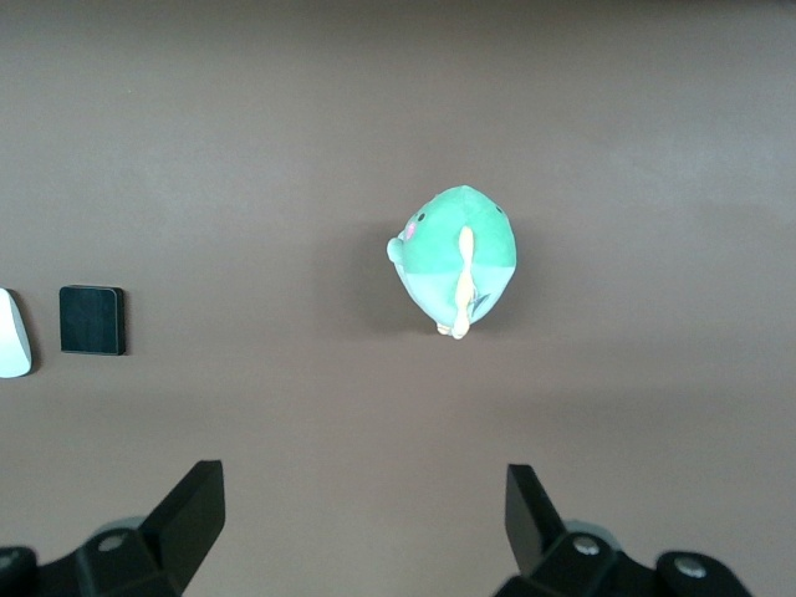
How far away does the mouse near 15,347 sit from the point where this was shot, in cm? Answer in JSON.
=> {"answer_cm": 59.7}
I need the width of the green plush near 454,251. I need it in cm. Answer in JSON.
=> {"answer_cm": 11.6}
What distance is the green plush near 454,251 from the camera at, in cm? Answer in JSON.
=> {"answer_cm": 41.0}
